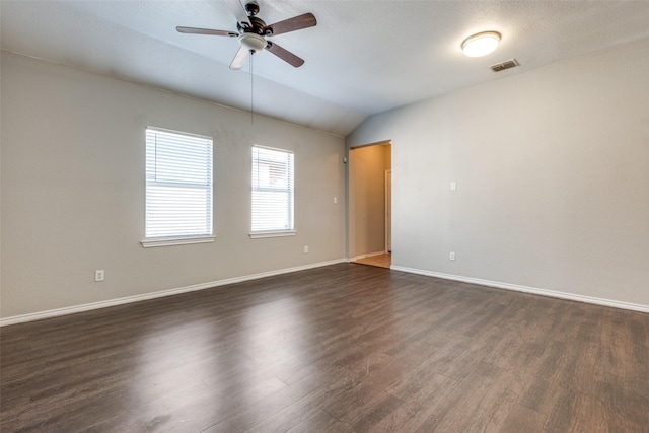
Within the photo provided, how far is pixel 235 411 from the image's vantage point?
5.14 ft

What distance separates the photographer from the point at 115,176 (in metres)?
3.34

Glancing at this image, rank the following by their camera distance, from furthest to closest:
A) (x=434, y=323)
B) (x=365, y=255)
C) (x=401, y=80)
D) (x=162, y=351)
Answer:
(x=365, y=255) → (x=401, y=80) → (x=434, y=323) → (x=162, y=351)

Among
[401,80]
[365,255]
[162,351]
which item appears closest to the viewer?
[162,351]

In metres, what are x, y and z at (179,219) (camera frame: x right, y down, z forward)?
(-2.03, 0.04, 3.90)

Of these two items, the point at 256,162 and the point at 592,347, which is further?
the point at 256,162

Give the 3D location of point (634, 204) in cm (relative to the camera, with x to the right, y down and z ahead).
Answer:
(348, -14, 312)

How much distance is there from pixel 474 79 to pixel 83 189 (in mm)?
5249

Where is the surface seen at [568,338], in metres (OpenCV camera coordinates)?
(2.16, 1.08, 2.46)

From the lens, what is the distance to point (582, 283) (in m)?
3.43

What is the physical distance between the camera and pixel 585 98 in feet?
11.1

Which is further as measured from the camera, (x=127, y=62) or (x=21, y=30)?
(x=127, y=62)

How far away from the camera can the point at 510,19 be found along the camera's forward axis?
271 centimetres

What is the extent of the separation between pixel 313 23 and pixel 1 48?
3089mm

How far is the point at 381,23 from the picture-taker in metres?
2.76

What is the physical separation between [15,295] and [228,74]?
134 inches

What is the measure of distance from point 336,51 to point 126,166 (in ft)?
9.50

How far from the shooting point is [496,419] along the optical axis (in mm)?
1506

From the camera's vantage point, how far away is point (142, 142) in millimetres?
3531

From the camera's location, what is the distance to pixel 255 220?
4.72 metres

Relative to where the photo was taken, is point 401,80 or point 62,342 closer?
point 62,342

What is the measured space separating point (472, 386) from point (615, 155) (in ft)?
11.0

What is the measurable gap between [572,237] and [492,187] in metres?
1.14
